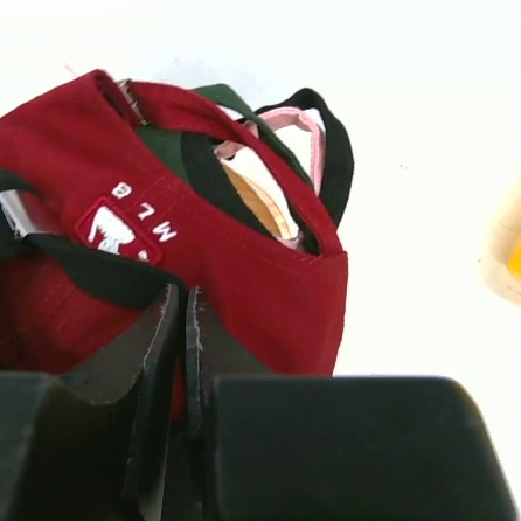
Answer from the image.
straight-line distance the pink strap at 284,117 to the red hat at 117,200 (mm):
81
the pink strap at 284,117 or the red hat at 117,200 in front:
red hat
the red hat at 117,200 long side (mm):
142
